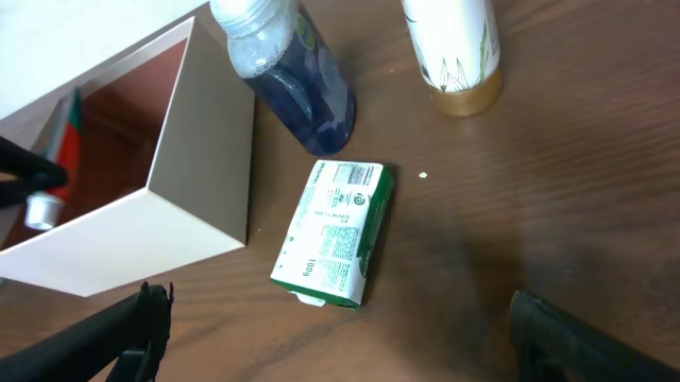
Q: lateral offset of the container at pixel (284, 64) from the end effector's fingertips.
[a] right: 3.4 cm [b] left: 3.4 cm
[b]
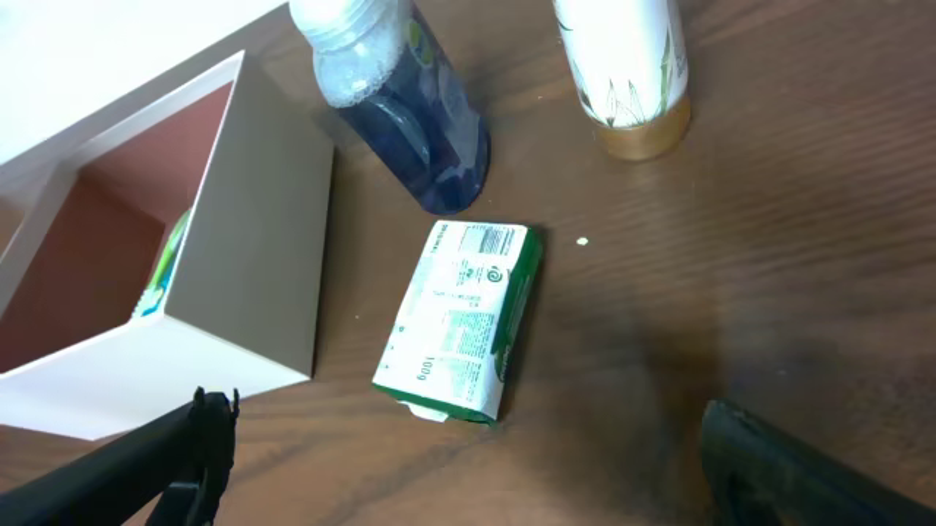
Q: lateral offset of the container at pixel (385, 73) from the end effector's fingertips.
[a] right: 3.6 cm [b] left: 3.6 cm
[b]
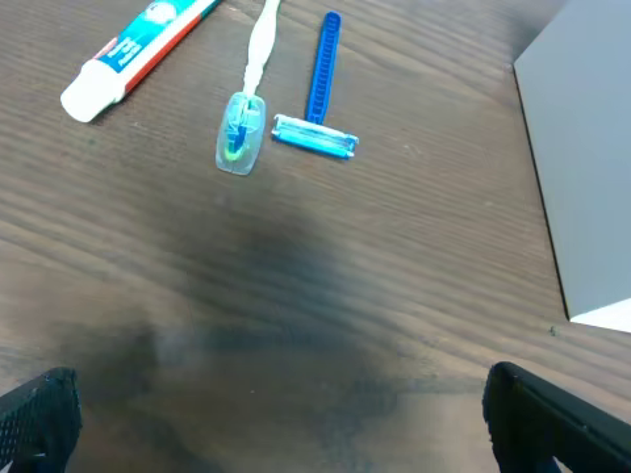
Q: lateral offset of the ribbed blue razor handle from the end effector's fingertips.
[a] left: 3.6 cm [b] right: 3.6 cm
[b]
